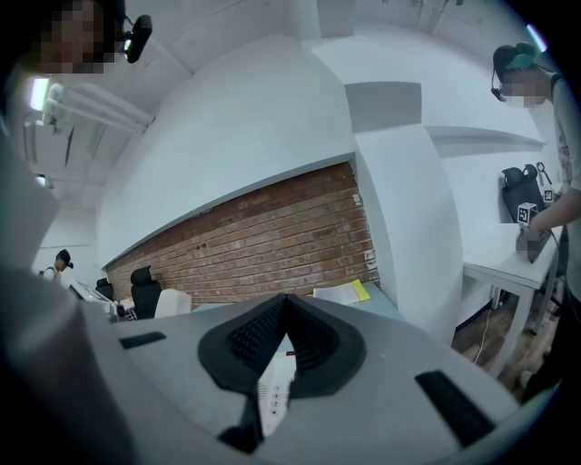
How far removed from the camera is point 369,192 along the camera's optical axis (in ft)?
1.825

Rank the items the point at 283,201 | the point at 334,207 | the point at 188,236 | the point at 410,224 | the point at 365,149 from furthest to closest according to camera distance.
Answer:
1. the point at 188,236
2. the point at 283,201
3. the point at 334,207
4. the point at 365,149
5. the point at 410,224

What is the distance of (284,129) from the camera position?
2.029ft

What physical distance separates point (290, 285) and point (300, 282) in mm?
68

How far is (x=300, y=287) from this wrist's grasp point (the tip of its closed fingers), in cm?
71.3

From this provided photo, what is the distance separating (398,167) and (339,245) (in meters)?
0.468

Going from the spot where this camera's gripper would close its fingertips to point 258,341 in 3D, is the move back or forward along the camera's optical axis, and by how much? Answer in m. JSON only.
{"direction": "back", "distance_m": 0.042}

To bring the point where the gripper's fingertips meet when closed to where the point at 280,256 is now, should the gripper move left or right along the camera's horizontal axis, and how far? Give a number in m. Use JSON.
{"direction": "left", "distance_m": 0.042}

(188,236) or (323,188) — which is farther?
(188,236)

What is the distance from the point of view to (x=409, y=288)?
1.480 feet

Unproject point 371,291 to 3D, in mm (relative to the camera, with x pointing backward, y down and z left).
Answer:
(-566, 301, -400)

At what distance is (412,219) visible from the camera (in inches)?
17.79

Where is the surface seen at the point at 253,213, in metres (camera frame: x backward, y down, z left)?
(-0.809, -0.089, 0.210)

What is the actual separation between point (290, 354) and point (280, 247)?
54.6 cm

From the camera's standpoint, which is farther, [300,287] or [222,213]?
[222,213]

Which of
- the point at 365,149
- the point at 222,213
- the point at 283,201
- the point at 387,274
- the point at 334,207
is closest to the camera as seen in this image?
the point at 365,149

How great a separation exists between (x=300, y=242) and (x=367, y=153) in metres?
0.543

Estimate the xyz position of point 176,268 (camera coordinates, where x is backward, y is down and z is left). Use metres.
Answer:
(-0.981, 0.350, 0.983)

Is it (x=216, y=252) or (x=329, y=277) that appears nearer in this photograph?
(x=329, y=277)

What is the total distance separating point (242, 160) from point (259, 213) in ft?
1.036

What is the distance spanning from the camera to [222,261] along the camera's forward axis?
864mm

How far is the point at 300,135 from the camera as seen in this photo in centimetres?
60.3

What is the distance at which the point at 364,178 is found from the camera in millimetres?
567

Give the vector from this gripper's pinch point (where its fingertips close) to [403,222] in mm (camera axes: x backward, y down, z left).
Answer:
(-357, -80, -477)

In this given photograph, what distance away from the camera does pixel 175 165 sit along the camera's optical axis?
79.9 cm

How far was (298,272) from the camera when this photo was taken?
0.756 m

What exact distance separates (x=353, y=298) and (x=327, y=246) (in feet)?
0.958
